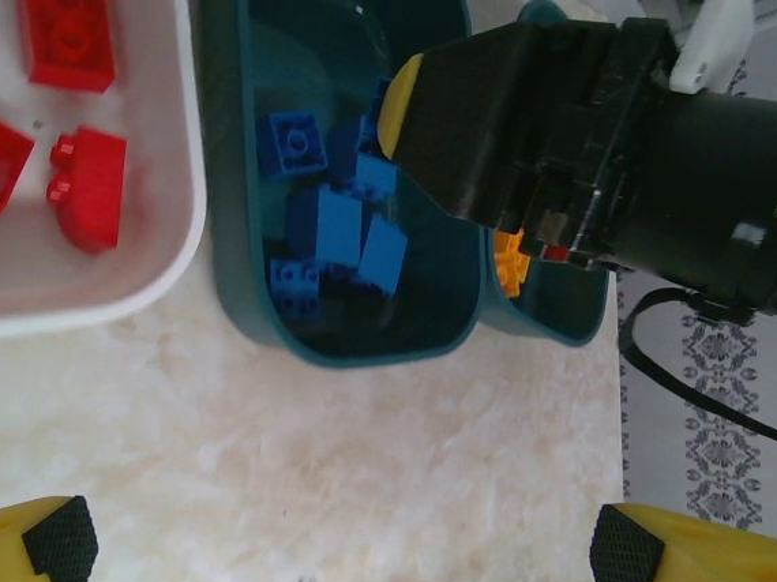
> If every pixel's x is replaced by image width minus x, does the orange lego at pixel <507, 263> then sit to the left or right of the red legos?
Left
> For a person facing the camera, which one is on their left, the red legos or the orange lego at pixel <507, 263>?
The orange lego
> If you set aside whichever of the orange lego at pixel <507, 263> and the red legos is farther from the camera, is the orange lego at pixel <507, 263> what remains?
No
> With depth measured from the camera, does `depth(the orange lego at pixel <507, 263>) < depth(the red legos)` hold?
No
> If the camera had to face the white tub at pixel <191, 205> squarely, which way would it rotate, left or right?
Left
